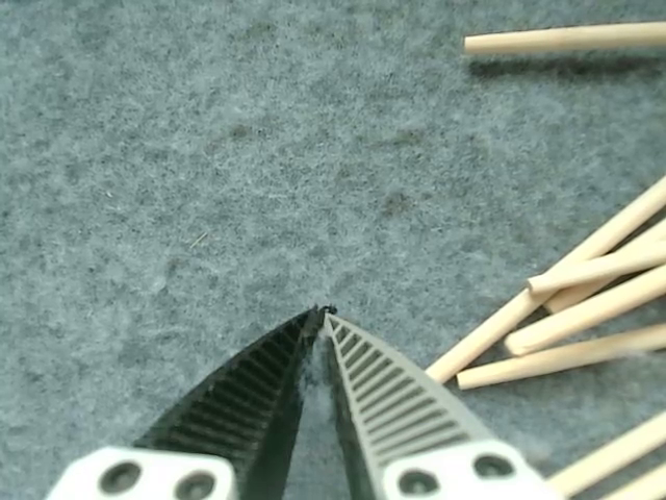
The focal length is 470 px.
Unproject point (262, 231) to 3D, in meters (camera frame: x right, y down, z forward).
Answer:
(-0.020, -0.005, 0.135)

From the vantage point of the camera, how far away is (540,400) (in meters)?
0.123

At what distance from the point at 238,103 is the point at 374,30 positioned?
0.146ft

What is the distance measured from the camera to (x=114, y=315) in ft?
0.456

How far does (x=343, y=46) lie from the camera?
13.7 cm

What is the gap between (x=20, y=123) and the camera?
14.9 centimetres

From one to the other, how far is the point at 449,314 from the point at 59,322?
0.374ft

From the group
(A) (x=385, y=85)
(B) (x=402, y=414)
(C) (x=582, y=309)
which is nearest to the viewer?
(B) (x=402, y=414)

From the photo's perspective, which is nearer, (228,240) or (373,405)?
(373,405)

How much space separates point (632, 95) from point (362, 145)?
2.86 inches

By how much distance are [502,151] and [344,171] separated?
0.142 ft

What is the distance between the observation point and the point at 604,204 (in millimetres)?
124

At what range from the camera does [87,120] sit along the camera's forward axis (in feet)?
0.479

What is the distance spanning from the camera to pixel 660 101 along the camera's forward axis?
4.89 inches

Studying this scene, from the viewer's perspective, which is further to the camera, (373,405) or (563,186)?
(563,186)

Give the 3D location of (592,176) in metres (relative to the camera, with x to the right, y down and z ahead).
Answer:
(0.069, -0.019, 0.125)

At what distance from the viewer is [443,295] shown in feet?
0.419

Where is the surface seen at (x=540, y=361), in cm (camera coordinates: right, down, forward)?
(5.3, 2.9, 12.0)

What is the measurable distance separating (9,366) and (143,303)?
46 mm

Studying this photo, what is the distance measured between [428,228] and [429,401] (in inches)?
2.11

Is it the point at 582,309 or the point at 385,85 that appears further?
the point at 385,85

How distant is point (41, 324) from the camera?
0.465 feet

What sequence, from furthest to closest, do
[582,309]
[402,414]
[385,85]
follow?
[385,85]
[582,309]
[402,414]
